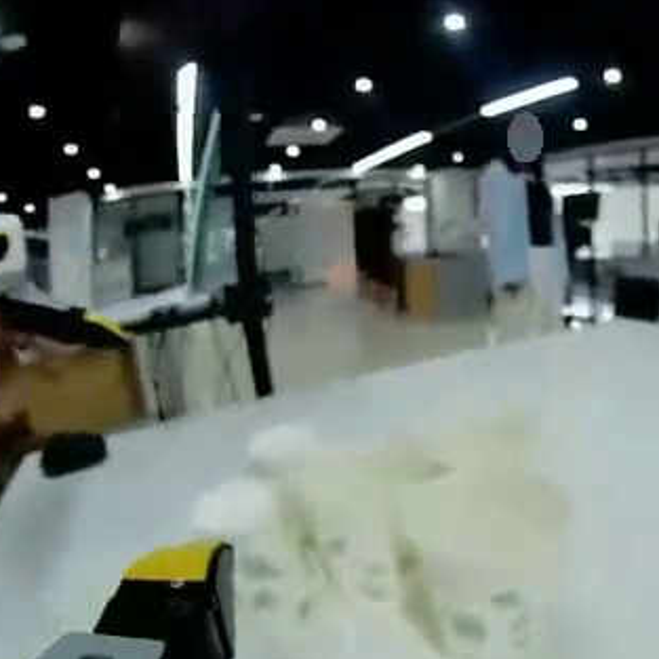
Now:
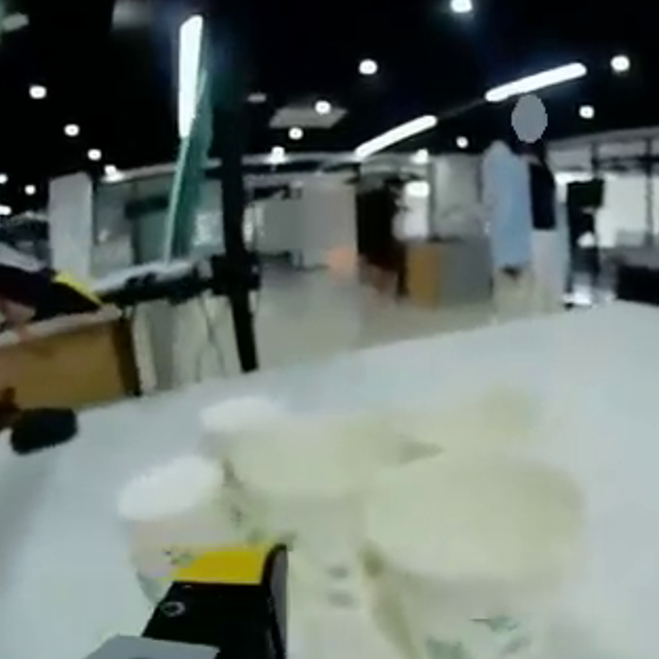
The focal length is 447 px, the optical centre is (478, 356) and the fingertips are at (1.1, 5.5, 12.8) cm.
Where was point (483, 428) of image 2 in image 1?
[488, 447]
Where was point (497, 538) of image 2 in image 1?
[504, 550]
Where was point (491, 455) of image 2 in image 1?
[497, 473]
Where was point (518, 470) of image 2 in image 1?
[521, 486]
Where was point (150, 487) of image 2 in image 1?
[180, 506]
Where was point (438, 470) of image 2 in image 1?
[450, 489]
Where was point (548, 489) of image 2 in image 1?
[548, 503]
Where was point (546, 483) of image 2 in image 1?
[546, 497]
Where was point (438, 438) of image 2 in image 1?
[449, 458]
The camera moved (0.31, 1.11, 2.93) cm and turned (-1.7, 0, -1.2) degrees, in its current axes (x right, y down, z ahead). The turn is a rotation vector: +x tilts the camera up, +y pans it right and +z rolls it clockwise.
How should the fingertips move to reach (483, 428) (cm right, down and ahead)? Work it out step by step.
In image 1: (488, 447)
Lens distortion: too large to triangulate
Estimated depth: about 20.0 cm
Right of the camera = (x - centre x) * depth / focal length = (483 - 478) * 20.0 / 447 = 0.2 cm
Down from the camera = (y - centre y) * depth / focal length = (428 - 356) * 20.0 / 447 = 3.2 cm
Offset = (right, down, depth) - fingertips = (0.2, 3.2, 20.0) - (1.1, 5.5, 12.8) = (-0.9, -2.3, 7.2) cm
Between the fingers? no
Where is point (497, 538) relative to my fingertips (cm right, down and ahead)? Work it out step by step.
In image 1: (504, 550)
Lens distortion: too large to triangulate
Estimated depth: about 12.6 cm
Right of the camera: about 0.6 cm
Down from the camera: about 5.4 cm
Offset = (right, down, depth) - fingertips = (0.6, 5.4, 12.6) - (1.1, 5.5, 12.8) = (-0.5, -0.1, -0.2) cm
Between the fingers? yes
